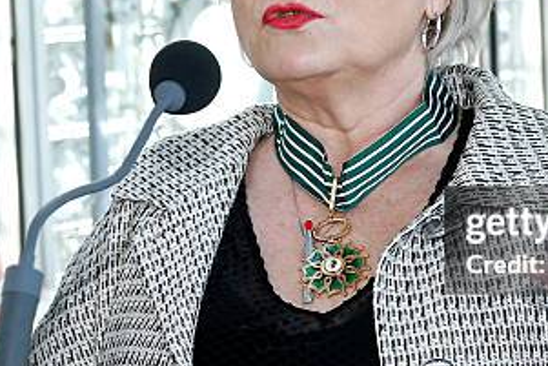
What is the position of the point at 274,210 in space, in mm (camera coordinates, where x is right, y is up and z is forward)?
(0, -35, 2358)

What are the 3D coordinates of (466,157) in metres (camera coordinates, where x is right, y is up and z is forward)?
(0.24, 0.03, 2.24)

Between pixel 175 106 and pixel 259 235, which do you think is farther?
pixel 259 235

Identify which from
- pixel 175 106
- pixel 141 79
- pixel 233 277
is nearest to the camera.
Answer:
pixel 175 106

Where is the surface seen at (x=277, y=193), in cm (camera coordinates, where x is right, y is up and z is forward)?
(0, -1, 238)

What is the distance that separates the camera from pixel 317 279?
2.25 m

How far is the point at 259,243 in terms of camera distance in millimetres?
2315

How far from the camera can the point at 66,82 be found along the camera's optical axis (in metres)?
3.46

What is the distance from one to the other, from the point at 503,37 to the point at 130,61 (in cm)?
79

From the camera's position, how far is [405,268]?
7.14ft

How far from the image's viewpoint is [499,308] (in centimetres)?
216

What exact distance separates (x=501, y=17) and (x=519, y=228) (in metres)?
0.79

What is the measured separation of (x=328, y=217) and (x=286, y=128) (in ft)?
0.50

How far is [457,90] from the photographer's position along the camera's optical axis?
7.94ft

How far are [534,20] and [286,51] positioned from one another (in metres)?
0.76

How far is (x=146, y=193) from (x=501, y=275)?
1.56ft

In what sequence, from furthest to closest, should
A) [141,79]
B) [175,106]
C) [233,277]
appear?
[141,79], [233,277], [175,106]

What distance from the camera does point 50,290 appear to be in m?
3.52

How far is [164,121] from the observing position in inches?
133

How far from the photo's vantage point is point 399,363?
2.14 m

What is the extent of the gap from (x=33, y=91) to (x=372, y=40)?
1364 mm

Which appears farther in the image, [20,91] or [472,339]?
[20,91]

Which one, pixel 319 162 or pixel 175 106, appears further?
pixel 319 162
